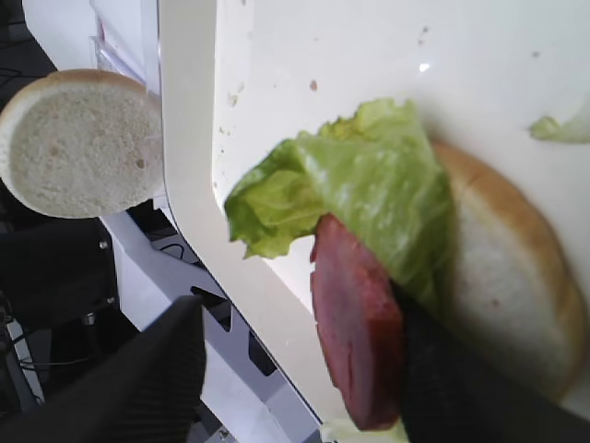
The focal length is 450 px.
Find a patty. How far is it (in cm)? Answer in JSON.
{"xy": [355, 341], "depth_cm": 11.2}
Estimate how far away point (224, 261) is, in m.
0.233
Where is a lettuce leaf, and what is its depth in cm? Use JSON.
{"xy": [359, 194], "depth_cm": 10.4}
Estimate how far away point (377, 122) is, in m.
0.113
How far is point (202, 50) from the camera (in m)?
0.212
